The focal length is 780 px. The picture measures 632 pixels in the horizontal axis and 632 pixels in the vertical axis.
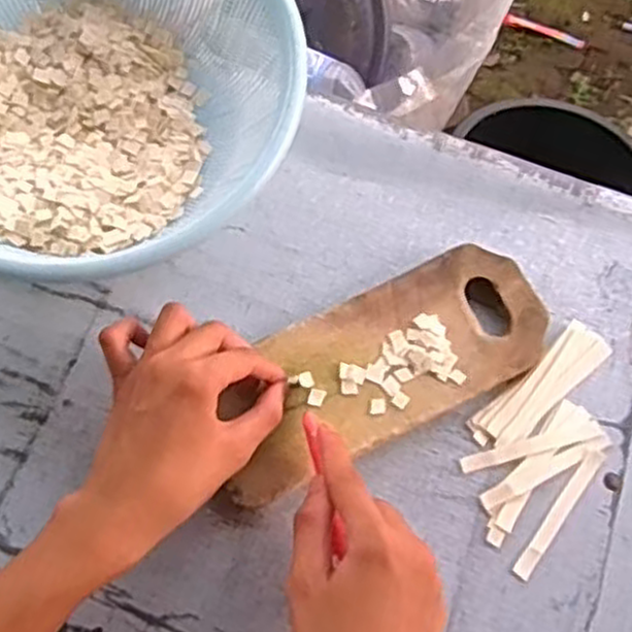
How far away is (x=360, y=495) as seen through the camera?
1.351 ft

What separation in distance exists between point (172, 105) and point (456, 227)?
0.221 m

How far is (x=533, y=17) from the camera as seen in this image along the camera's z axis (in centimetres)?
176.3

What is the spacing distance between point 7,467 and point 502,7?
0.537m

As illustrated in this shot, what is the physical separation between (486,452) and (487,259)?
12.8cm

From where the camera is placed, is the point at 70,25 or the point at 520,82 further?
the point at 520,82

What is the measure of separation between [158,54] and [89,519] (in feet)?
1.111

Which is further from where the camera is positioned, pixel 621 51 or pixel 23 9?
pixel 621 51

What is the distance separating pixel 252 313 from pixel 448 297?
0.130 meters

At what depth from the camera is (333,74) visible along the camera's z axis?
699 mm

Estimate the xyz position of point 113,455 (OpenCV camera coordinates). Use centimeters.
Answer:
(-11.0, 7.6, 42.2)

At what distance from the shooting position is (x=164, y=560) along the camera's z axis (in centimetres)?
47.2

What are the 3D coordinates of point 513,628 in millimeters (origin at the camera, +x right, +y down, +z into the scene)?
(115, 182, 479)

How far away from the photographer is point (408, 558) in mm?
395

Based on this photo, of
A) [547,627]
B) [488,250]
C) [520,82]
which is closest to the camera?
[547,627]

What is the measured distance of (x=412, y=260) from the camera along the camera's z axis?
54.9 centimetres

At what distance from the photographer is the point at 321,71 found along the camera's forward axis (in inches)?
27.30

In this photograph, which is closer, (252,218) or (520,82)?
(252,218)

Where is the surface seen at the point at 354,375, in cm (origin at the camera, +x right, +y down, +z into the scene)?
(2.4, 3.8, 50.4)

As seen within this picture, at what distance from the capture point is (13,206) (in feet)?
1.604

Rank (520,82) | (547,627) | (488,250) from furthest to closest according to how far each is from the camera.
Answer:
(520,82), (488,250), (547,627)

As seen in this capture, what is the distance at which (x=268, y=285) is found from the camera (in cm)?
53.4

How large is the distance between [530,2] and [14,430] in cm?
163.4
